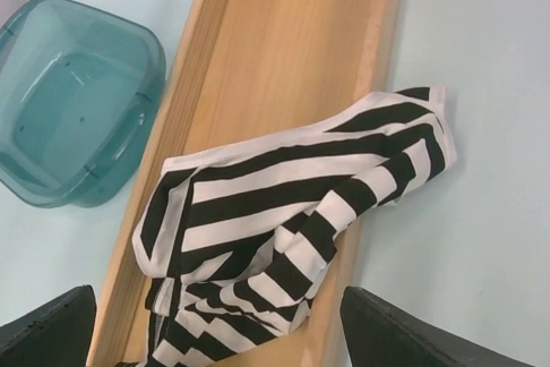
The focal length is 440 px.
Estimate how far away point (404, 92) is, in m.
0.384
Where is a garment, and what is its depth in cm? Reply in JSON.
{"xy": [245, 218], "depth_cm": 35.7}
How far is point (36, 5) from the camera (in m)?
0.664
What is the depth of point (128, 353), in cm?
46.8
